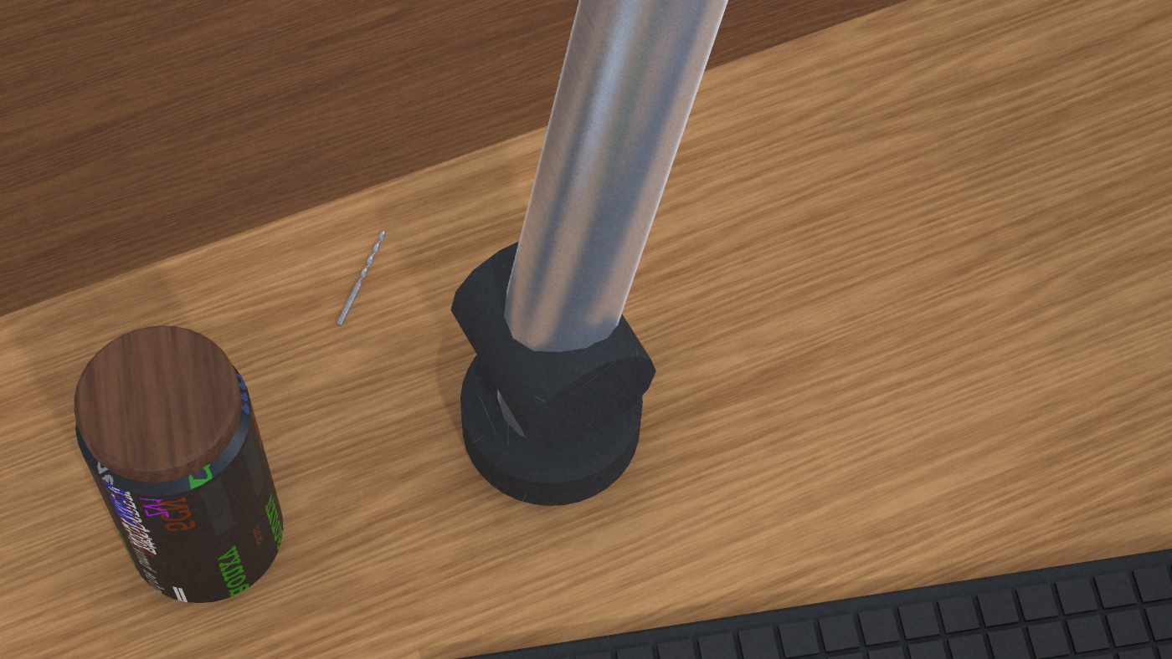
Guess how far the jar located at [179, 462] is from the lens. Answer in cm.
81.1 cm.
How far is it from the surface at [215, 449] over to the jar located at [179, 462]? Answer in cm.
~1.6 cm
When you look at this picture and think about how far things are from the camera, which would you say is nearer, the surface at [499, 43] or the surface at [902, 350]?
The surface at [902, 350], by the look of it.
